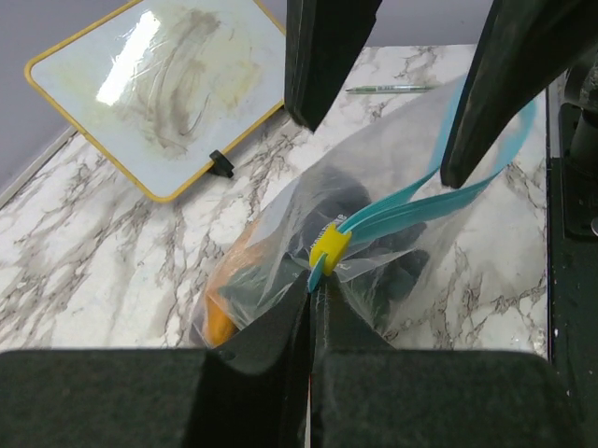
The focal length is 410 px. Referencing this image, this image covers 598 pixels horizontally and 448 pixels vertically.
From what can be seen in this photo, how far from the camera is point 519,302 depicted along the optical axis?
329 millimetres

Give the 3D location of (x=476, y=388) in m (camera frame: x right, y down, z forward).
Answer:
(0.014, 0.013, 0.030)

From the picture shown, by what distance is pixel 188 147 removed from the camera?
1.677ft

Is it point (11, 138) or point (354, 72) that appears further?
point (11, 138)

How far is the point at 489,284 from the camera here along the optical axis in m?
0.35

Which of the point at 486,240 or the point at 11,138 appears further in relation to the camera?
the point at 11,138

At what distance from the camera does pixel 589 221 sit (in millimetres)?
352

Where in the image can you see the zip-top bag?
[384,154]

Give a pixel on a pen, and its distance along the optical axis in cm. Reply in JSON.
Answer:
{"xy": [391, 88], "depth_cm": 56.5}

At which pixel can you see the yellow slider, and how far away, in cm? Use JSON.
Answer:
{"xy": [330, 247], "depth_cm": 12.9}

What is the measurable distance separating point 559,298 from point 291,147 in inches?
13.97

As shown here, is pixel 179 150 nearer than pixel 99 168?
Yes

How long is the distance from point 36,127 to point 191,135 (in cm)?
34.7

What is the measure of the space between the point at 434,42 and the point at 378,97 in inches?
7.01

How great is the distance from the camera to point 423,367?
0.03 m

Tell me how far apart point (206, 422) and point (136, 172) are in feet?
1.62

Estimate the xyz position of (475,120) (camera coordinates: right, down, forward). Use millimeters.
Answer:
(43, -25, 95)

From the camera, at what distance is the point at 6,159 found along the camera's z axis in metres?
0.66

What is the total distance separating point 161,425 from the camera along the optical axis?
0.03 m

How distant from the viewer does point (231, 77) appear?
54.5 cm
